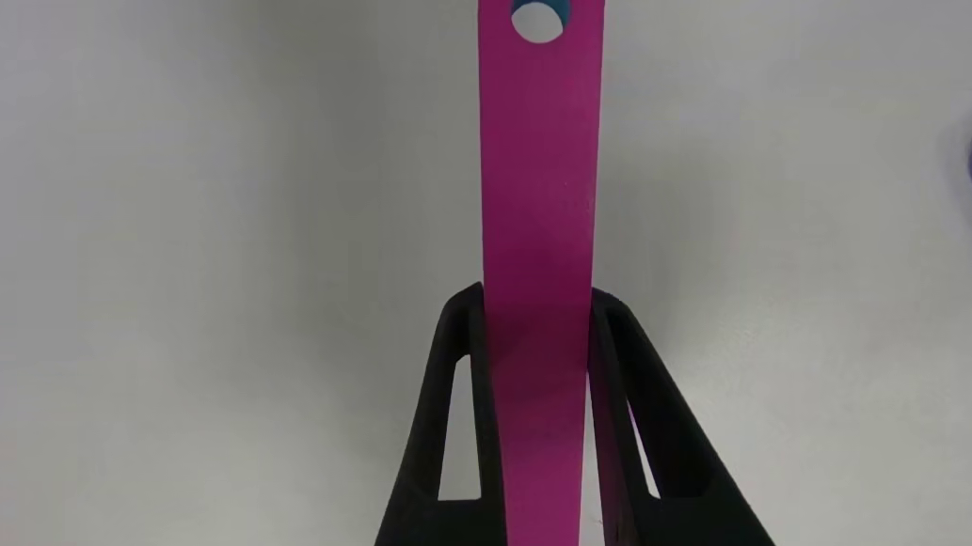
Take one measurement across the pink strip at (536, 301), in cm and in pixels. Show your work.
Real span ≈ 2.0 cm
Endpoints: (484, 301), (591, 301)
Apparent span = 591 − 484 = 107 px
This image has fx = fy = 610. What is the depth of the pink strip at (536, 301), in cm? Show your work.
Distance from the camera = focal length × real span / apparent span = 610 × 2.0 / 107 = 11.4 cm
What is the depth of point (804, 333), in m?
0.161
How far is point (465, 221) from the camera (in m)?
0.161
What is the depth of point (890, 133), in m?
0.148
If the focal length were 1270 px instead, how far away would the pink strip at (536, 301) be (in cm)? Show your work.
Distance from the camera = focal length × real span / apparent span = 1270 × 2.0 / 107 = 23.7 cm
